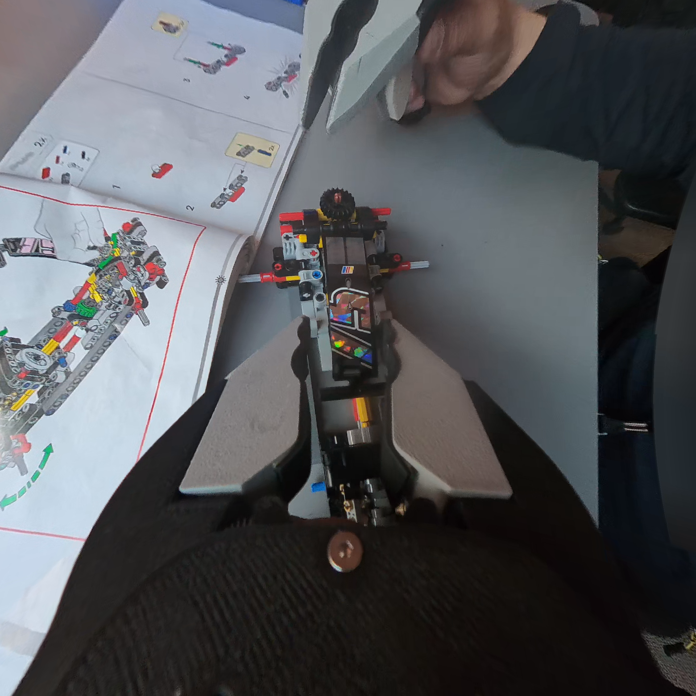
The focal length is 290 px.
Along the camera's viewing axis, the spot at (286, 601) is 2 inches out.
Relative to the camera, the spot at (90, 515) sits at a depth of 6 inches.
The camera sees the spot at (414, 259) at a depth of 9 inches.
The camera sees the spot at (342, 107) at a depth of 6 inches.
